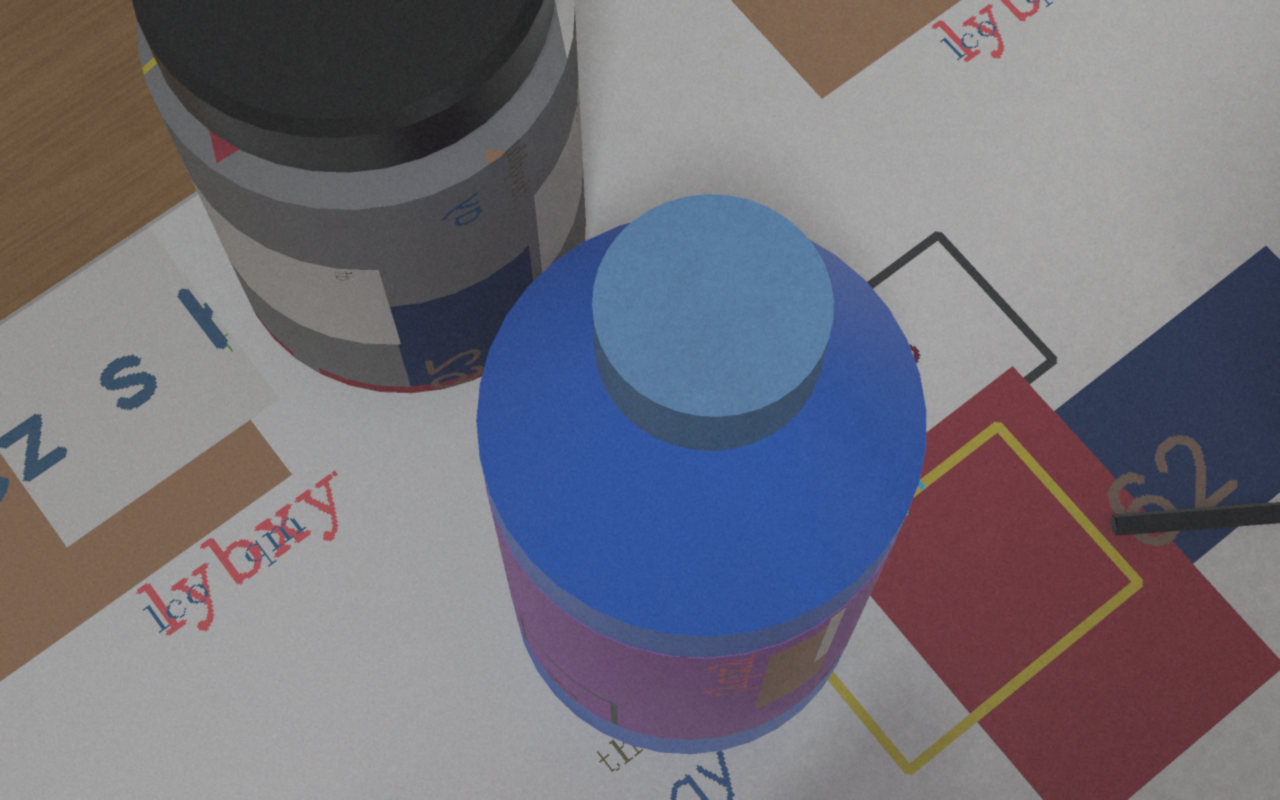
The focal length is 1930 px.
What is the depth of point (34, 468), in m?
0.373
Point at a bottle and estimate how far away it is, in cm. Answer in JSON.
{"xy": [696, 469], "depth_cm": 25.1}
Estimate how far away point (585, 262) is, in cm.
27.7
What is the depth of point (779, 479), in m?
0.254
